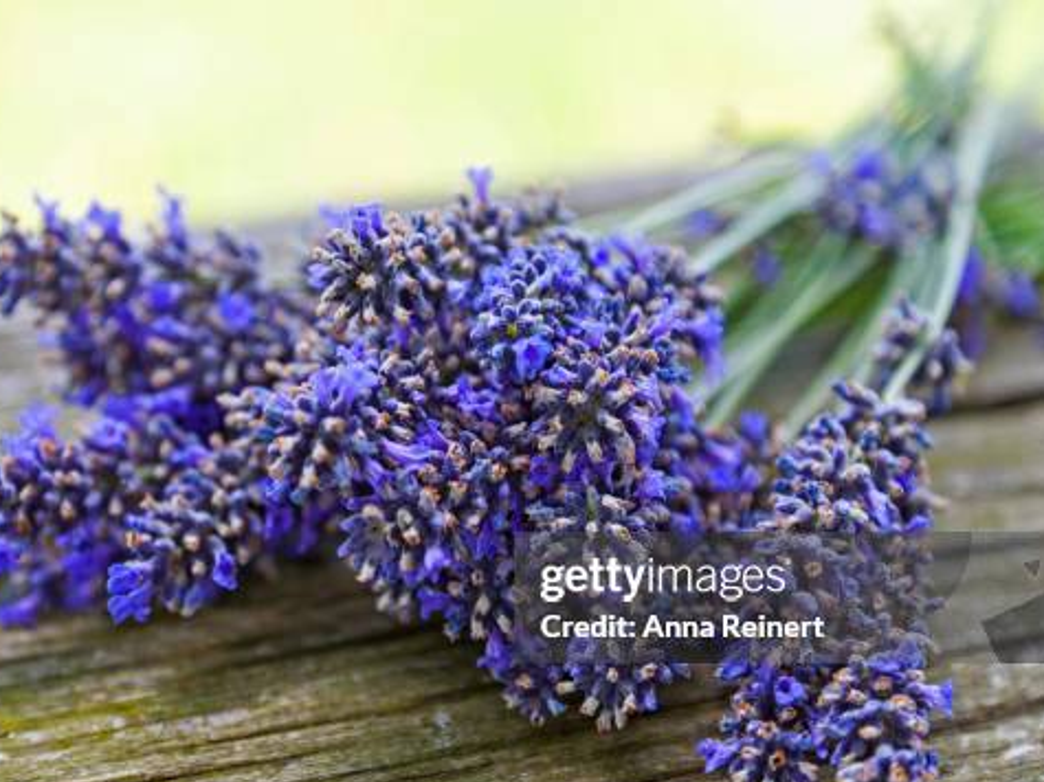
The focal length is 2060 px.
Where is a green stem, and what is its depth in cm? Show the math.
Position in the image: (954, 233)
Endpoints: (895, 398), (992, 102)
Size in the image = √((992 - 895)² + (398 - 102)²) = 311 px
Actual size ≈ 4.6 cm
Distance = focal length · actual size / size in the image = 2060 · 4.6 / 311 = 30.5 cm
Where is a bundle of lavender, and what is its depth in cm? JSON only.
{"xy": [524, 416], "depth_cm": 23.3}
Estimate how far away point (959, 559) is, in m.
0.264
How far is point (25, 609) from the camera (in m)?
0.262
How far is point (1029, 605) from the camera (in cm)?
25.7
